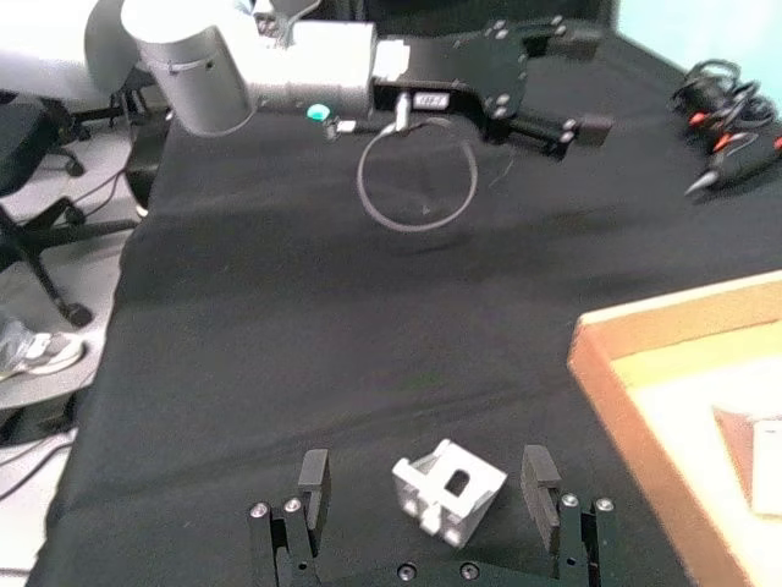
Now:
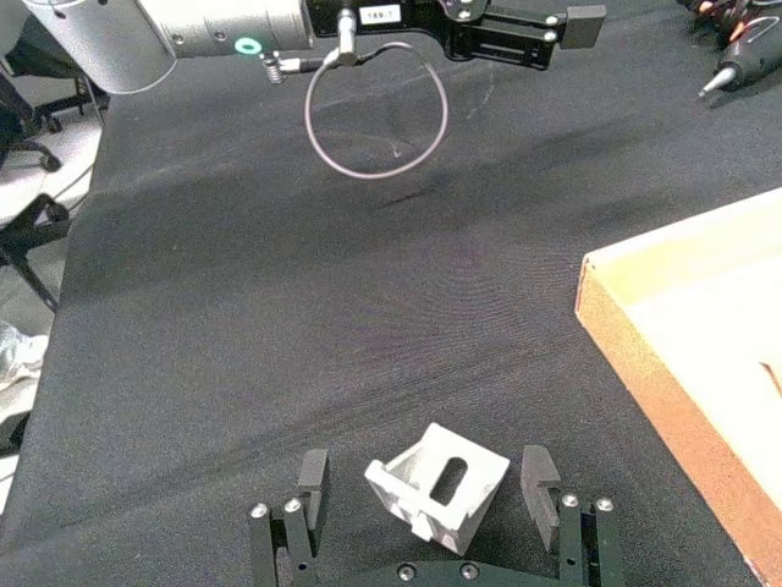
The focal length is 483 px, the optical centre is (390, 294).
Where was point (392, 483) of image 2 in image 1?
[415, 477]
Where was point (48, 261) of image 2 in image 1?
[61, 261]
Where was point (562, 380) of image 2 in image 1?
[554, 417]
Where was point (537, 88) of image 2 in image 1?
[550, 168]
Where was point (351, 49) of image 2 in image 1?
[404, 126]
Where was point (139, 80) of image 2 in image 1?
[219, 125]
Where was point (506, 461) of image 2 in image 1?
[503, 476]
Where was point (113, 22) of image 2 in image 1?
[212, 82]
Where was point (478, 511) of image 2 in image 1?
[478, 512]
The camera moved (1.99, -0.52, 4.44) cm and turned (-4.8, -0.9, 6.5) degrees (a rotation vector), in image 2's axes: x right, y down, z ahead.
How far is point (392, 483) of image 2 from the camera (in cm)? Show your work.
In image 1: (415, 477)
Lens distortion: small
With the camera's turn undone = (415, 477) rotated by (4.8, 0.9, -6.5) degrees = (440, 428)
Disparity in y = 428 − 483 = -55 px
Pixels from centre = 428 − 294 = 134 px
Depth = (focal length × move down − pixels from centre × move ahead) / disparity = (483 × (-0.52) − 134 × 4.44) / (-55) = (-251.16 − 594.96) / (-55) = -846.12 / (-55) = 15.4 cm
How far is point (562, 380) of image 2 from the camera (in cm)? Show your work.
In image 1: (554, 417)
Lens distortion: small
With the camera's turn undone = (554, 417) rotated by (4.8, 0.9, -6.5) degrees = (570, 356)
Disparity in y = 356 − 380 = -24 px
Pixels from centre = 356 − 294 = 62 px
Depth = (focal length × move down − pixels from centre × move ahead) / disparity = (483 × (-0.52) − 62 × 4.44) / (-24) = (-251.16 − 275.28) / (-24) = -526.44 / (-24) = 21.9 cm
